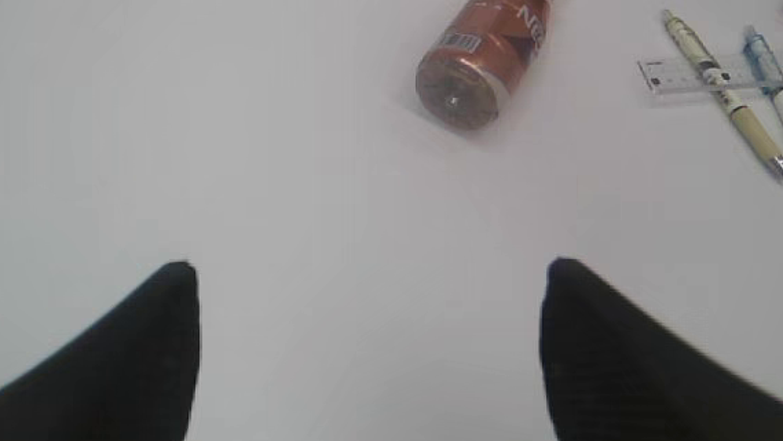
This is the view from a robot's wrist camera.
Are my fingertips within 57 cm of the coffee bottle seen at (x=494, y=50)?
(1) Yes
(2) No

(1)

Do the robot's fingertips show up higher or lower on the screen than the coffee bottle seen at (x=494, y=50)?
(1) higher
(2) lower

(2)

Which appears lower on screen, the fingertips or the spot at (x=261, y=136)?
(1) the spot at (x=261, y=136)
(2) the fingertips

(2)

